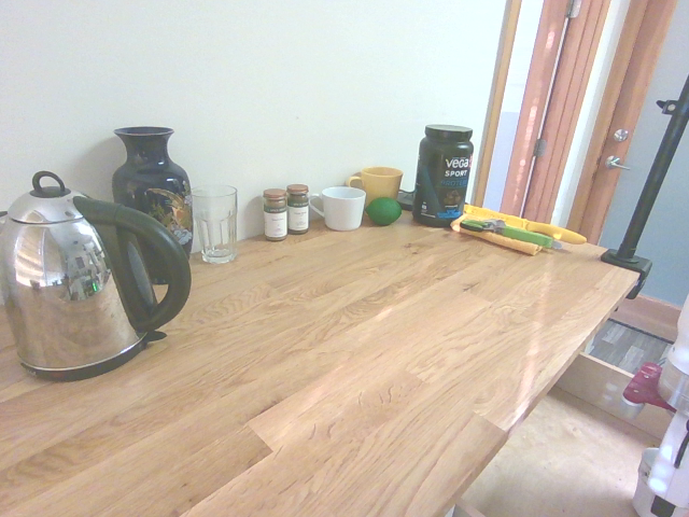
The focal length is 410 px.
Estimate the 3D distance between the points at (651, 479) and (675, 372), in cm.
11.9
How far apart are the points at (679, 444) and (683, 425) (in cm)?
3.2
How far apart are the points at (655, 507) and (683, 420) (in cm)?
16.1
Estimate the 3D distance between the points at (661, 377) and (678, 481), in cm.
11.4
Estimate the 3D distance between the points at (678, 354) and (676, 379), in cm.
2.7
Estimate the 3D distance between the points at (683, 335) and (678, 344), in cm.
1.6
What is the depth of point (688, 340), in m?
0.448
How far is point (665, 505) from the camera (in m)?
0.520
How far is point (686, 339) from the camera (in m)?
0.451
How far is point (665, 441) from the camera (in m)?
0.437
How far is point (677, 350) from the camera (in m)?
0.467
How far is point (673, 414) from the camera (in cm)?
48.1
